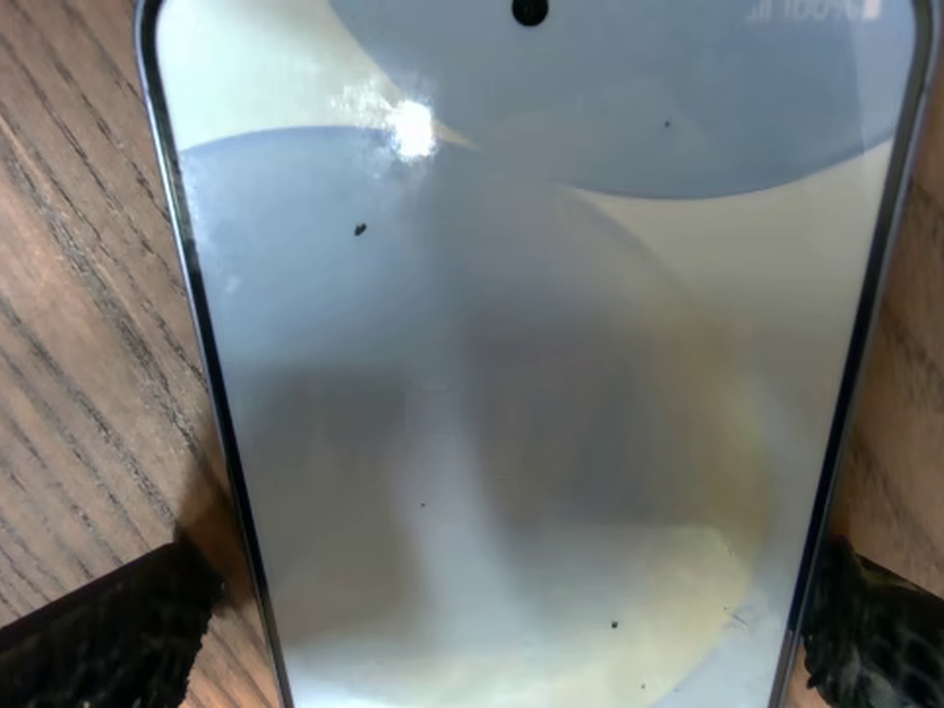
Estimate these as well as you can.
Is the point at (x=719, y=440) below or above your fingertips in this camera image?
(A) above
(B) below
(A) above
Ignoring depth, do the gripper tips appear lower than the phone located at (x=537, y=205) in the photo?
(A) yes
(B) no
(A) yes
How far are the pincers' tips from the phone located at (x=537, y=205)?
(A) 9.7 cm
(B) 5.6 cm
(B) 5.6 cm
